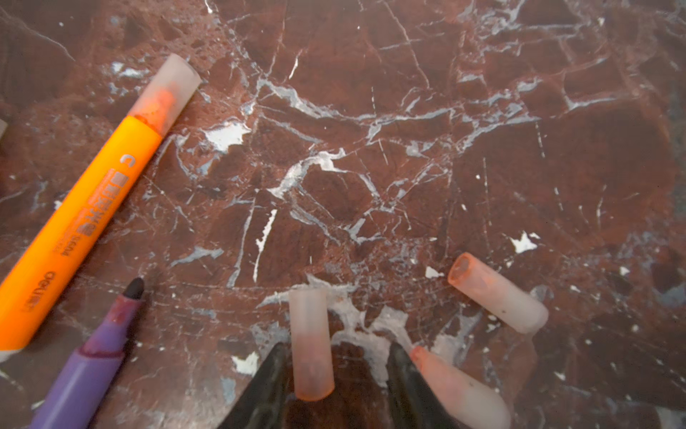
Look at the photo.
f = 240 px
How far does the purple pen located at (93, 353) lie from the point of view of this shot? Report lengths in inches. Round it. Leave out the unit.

3

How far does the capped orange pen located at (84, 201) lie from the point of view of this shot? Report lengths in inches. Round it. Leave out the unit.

4

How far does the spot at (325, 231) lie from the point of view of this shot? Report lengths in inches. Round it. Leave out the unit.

5

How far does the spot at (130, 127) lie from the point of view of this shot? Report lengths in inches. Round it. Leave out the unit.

4

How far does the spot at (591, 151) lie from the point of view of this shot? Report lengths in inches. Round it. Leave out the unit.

5

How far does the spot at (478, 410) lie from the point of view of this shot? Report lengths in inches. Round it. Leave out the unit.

4

